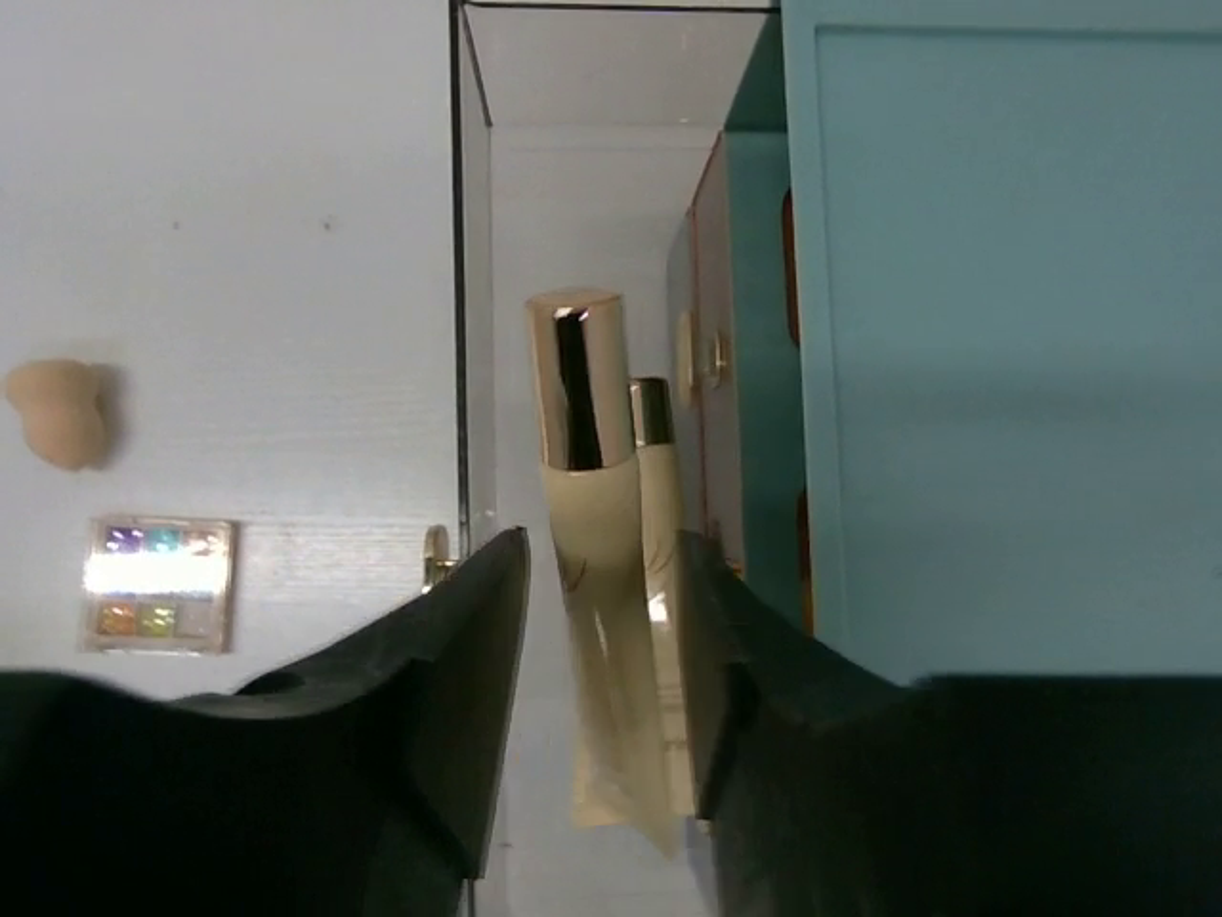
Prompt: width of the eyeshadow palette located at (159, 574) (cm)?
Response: 7

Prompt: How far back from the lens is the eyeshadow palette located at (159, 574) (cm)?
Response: 39

